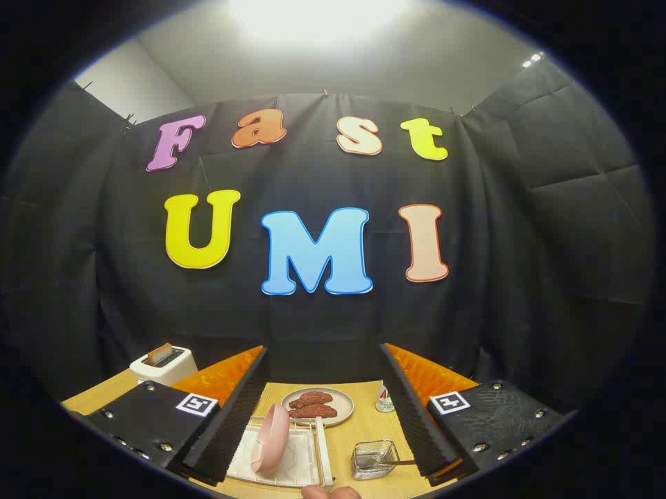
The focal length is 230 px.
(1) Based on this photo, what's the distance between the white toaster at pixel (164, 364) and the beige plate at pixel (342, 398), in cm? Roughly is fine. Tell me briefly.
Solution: Roughly 51 cm.
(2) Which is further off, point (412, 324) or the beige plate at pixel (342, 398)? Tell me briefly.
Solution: It's point (412, 324).
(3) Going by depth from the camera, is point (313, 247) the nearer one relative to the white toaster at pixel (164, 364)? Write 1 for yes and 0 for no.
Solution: 0
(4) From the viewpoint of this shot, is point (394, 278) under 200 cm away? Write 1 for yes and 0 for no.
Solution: 1
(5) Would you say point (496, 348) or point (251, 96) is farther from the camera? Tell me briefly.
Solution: Looks like point (251, 96).
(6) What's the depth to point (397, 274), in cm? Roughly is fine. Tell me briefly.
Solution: Looks like 69 cm.
